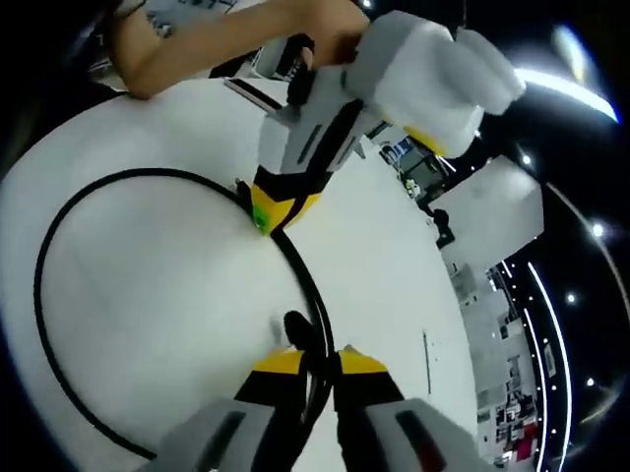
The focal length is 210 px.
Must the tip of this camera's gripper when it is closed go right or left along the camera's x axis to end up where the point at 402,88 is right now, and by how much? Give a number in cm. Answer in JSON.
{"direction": "right", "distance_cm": 2.2}

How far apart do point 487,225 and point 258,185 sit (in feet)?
10.379

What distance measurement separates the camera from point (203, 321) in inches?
4.00

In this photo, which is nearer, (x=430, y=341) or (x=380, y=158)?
(x=430, y=341)

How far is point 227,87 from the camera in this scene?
0.269 metres

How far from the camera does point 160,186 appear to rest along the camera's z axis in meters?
0.115

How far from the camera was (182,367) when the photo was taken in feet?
0.258

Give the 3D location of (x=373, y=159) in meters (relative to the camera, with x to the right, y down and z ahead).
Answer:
(0.271, -0.439, 0.919)

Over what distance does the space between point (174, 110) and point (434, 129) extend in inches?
9.97

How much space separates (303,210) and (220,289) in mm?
93

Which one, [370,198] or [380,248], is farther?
[370,198]

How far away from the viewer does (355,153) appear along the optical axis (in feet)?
2.197

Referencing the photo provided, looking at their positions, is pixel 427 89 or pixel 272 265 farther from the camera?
pixel 272 265

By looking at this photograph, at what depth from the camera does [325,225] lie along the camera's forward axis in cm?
25.1

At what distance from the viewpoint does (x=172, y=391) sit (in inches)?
2.62

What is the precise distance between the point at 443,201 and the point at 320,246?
3341 mm

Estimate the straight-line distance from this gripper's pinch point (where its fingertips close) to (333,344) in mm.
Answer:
35

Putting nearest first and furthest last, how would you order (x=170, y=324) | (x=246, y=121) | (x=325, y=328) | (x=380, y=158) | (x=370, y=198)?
1. (x=170, y=324)
2. (x=325, y=328)
3. (x=246, y=121)
4. (x=370, y=198)
5. (x=380, y=158)

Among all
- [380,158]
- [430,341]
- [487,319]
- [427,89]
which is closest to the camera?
[427,89]

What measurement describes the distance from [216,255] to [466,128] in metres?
0.159

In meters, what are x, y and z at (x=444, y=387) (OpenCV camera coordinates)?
(0.251, 0.275, 0.286)

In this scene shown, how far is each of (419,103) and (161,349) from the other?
0.165 metres

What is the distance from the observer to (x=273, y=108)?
1.069 ft

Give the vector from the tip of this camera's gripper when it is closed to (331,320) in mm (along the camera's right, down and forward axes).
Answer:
(1, 7, 49)

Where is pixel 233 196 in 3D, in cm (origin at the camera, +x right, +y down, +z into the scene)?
(-7.2, -4.6, 16.2)

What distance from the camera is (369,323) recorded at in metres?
0.217

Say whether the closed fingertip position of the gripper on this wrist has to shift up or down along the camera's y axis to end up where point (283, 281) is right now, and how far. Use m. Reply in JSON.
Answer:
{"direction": "up", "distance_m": 0.030}
